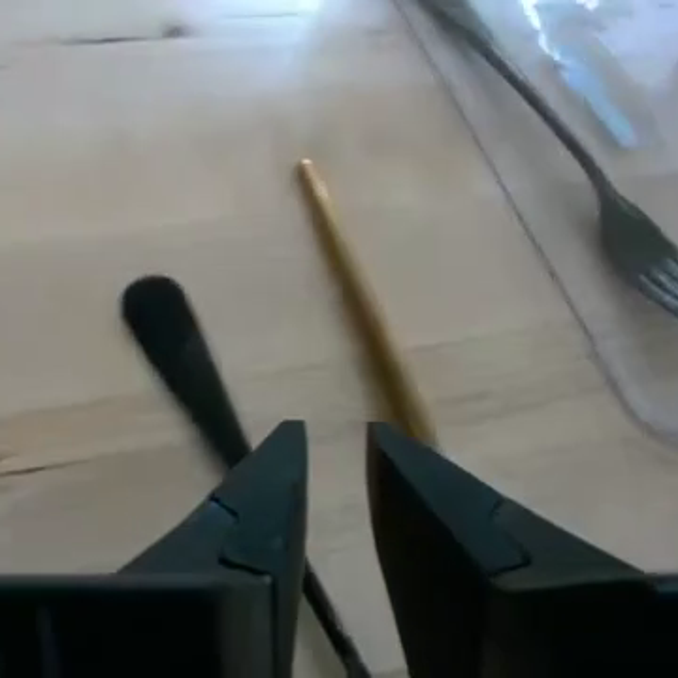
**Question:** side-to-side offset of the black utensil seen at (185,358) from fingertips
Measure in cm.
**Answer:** 3.6 centimeters left

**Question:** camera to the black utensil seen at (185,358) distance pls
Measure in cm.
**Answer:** 15.9 centimeters

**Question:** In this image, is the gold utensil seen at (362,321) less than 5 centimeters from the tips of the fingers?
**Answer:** No

